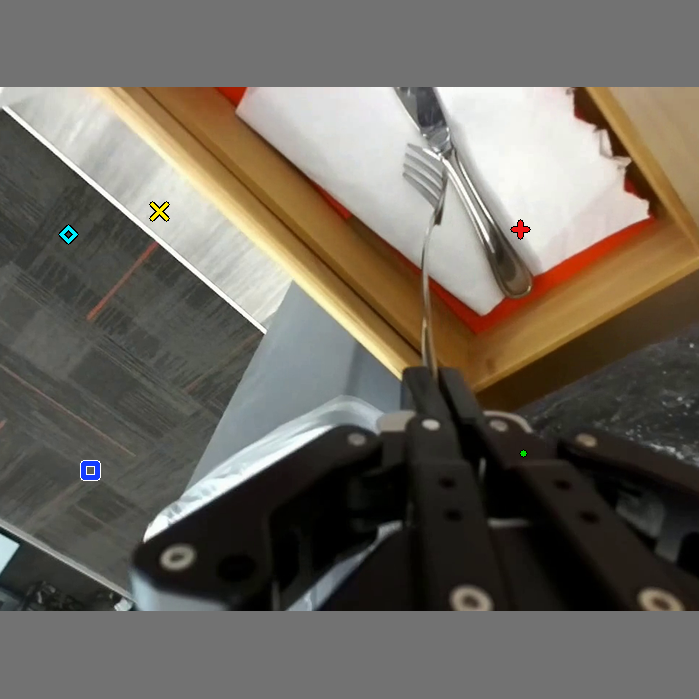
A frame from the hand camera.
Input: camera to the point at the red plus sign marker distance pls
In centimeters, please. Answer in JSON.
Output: {"answer_cm": 33.3}
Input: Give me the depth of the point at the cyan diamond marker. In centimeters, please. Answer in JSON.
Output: {"answer_cm": 132.5}
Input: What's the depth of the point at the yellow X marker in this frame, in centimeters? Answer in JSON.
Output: {"answer_cm": 125.1}
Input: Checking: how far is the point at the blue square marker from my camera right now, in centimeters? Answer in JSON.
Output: {"answer_cm": 186.3}
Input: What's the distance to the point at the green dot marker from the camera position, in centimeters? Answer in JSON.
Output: {"answer_cm": 11.7}
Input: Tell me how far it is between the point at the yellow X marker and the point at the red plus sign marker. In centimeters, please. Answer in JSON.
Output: {"answer_cm": 110.1}
